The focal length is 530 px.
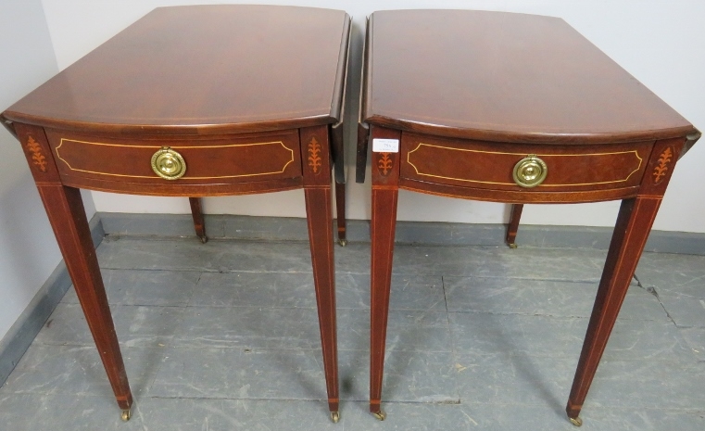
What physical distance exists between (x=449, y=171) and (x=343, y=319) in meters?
0.67

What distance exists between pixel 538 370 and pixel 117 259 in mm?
1193

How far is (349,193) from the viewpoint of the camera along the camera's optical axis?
1.55m

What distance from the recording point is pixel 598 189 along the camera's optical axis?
0.79m

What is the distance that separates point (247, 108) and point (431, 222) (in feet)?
3.11

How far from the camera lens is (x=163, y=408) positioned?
1.11 m

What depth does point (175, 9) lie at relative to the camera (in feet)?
4.07

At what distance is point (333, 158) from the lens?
829 millimetres

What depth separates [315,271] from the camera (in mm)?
899

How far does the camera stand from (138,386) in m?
1.16

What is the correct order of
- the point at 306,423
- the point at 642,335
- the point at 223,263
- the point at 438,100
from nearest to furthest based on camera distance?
the point at 438,100 < the point at 306,423 < the point at 642,335 < the point at 223,263

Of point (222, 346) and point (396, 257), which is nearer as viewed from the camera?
point (222, 346)

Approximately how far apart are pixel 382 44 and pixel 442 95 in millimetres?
268

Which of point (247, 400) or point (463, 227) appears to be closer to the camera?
point (247, 400)

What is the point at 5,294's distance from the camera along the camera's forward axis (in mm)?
1182

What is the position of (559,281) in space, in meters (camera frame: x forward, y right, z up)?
(1.47, 0.58, -0.18)

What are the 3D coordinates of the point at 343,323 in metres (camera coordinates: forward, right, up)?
(1.33, -0.02, -0.27)

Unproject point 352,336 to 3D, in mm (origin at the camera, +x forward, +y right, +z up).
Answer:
(1290, 0, -297)

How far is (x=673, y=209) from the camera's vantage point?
154 centimetres

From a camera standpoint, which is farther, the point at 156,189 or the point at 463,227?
the point at 463,227

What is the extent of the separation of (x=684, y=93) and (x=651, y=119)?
2.51 ft

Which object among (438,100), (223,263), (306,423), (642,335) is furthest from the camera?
(223,263)

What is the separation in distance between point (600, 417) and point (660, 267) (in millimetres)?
646
